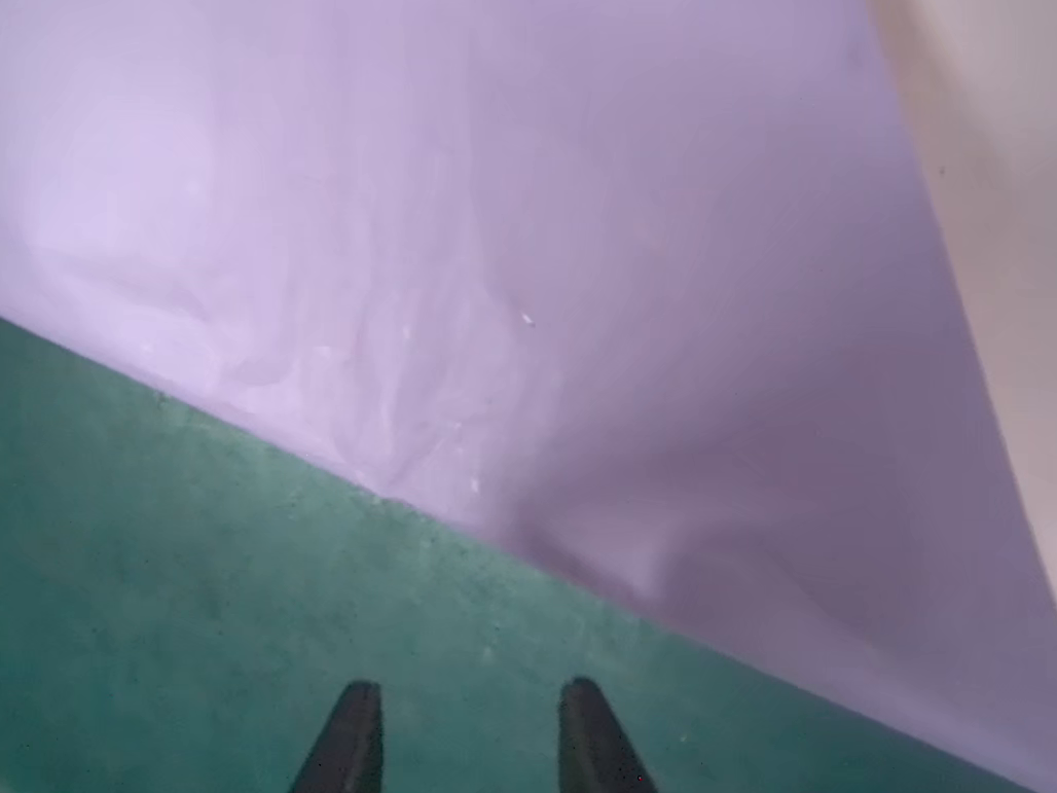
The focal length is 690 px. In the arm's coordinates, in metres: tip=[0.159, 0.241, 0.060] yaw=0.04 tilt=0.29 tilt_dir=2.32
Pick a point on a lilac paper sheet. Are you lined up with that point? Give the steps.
Lilac paper sheet: pixel (343, 66)
Where the gripper would land: (492, 527)
Gap right in the picture: about -0.024 m
Gap up in the picture: about 0.083 m
Picture right, in the arm's axes = (cos(yaw), sin(yaw)) = (cos(0.04), sin(0.04)) = (0.999, 0.040)
Picture up, in the arm's axes = (-sin(yaw), cos(yaw)) = (-0.040, 0.999)
Move = gap right * picture right + gap up * picture up = -0.024 * (0.999, 0.040) + 0.083 * (-0.040, 0.999) = (-0.027, 0.082) m
Goal = tip + move = (0.159, 0.241) + (-0.027, 0.082) = (0.132, 0.323) m
Distance to move = sqrt((-0.027)^2 + 0.082^2) = 0.086 m
Lined up (within 0.02 m)? 0.086 >= 0.02, so no
